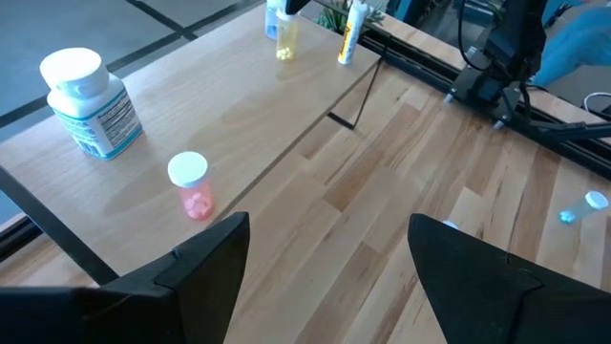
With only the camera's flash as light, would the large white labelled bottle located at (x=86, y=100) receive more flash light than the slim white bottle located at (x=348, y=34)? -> Yes.
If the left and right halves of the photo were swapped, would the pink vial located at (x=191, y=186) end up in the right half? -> Yes.
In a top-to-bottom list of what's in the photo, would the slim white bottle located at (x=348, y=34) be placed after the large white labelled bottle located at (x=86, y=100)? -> No.
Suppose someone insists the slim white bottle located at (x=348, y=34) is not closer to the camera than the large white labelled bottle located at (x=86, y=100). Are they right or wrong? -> Right.
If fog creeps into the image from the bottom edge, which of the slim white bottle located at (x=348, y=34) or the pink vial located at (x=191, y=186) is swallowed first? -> The pink vial.
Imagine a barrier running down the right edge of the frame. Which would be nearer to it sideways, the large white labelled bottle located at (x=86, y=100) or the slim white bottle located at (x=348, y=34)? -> The slim white bottle.
